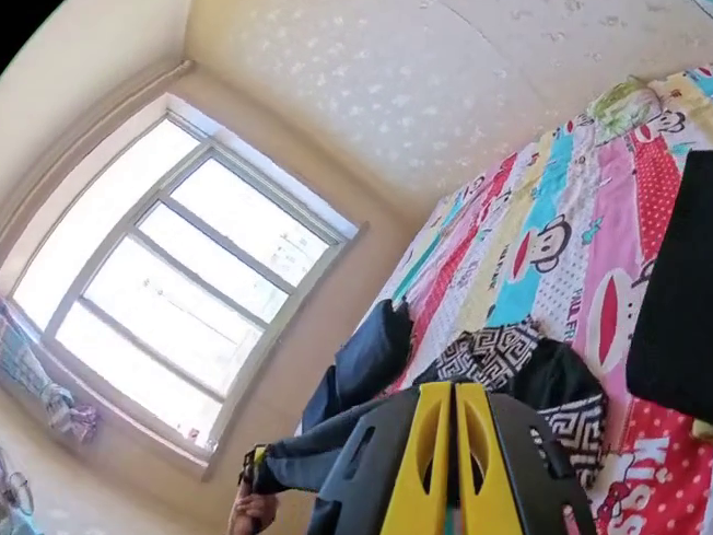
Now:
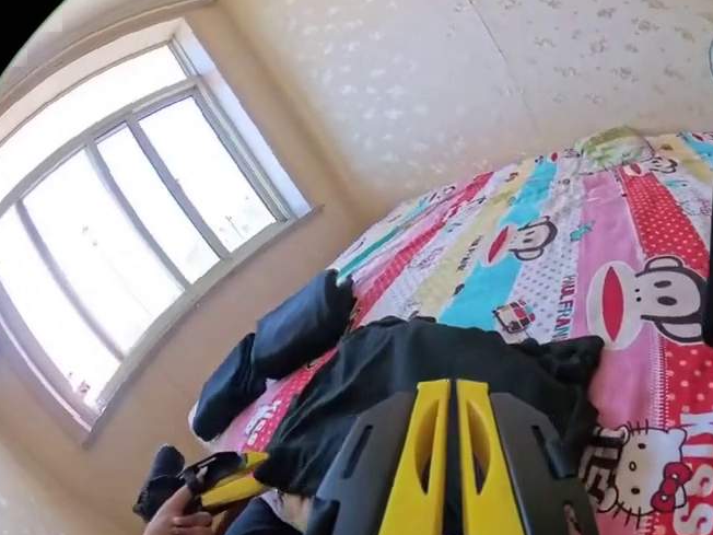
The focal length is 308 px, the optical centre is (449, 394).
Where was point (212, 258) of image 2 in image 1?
[281, 296]
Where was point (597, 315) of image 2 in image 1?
[595, 336]
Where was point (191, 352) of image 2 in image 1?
[284, 381]
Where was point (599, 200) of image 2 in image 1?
[612, 182]
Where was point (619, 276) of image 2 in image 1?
[617, 288]
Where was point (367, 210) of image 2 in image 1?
[410, 216]
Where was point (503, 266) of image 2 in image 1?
[525, 282]
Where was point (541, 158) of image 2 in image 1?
[558, 130]
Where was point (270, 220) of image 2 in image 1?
[324, 247]
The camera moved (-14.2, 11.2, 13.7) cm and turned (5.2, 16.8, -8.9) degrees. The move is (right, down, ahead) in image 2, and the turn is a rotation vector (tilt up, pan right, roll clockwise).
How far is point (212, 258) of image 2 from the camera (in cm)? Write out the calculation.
Match in image 1: (281, 296)
Lens distortion: too large to triangulate
Estimated depth ≈ 182.7 cm
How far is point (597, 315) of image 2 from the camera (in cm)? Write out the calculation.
Match in image 1: (595, 336)
Lens distortion: too large to triangulate
Estimated depth ≈ 49.9 cm
